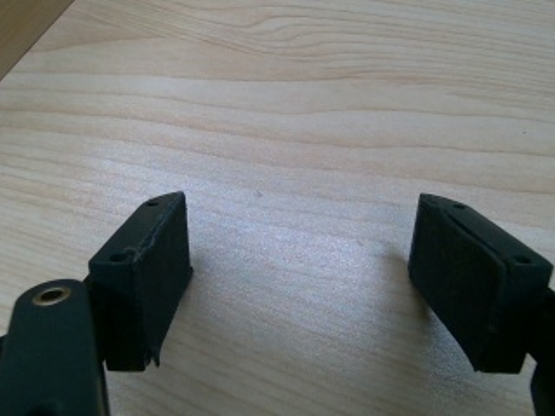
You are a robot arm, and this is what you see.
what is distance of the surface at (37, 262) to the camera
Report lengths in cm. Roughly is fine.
Close to 10 centimetres.
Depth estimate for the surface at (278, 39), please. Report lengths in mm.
153 millimetres from the camera.
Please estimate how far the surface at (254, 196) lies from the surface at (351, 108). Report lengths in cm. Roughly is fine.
It's about 5 centimetres.
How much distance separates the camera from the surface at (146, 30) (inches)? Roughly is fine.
Maybe 6 inches.
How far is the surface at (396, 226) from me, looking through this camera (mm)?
113 millimetres, roughly.
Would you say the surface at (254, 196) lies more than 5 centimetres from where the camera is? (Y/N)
Y
